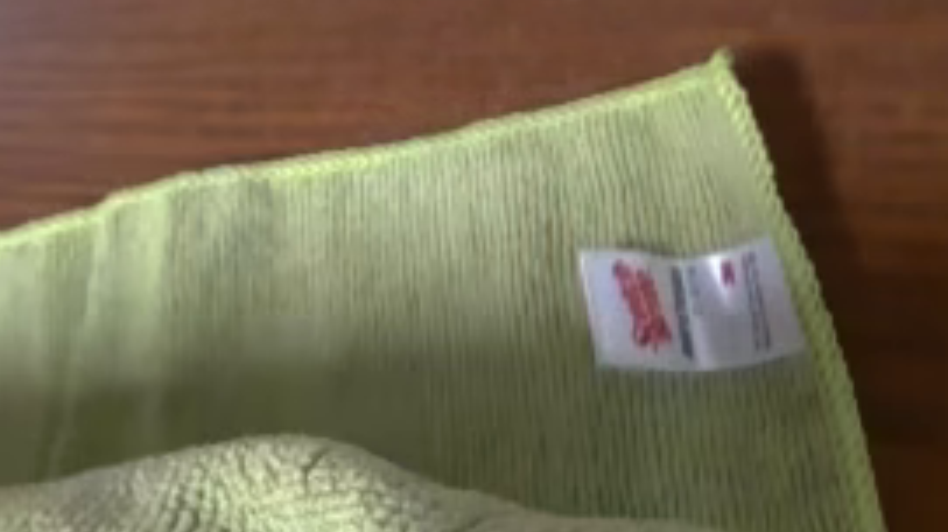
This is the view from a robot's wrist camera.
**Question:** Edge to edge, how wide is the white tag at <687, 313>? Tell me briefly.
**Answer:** It measures about 2.0 cm.

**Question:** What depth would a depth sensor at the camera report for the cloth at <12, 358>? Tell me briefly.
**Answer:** 25.5 cm from the camera.

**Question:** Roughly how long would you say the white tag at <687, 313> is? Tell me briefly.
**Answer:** It's 3.4 cm long.

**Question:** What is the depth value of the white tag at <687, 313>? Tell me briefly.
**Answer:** Around 20.1 cm.

